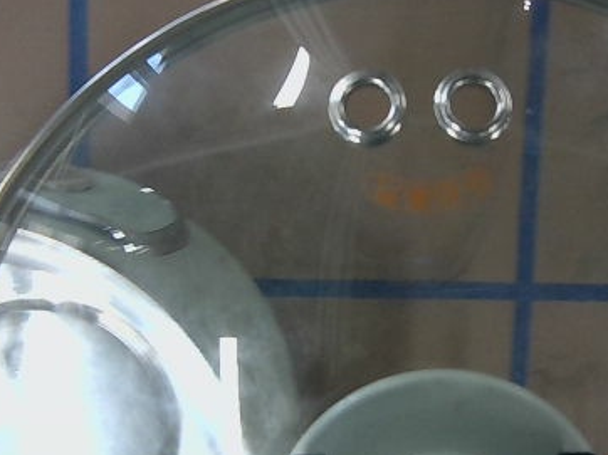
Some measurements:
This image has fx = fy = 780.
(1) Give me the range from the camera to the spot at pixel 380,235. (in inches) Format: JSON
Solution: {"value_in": 15.5}
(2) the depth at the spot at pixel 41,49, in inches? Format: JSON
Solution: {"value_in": 16.4}
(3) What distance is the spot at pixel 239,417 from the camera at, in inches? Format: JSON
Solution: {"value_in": 9.4}
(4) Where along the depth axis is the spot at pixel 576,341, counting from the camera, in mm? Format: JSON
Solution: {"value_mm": 417}
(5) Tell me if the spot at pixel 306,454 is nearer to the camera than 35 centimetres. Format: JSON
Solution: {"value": true}
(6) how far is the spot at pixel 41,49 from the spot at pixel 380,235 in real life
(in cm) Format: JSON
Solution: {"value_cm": 20.0}
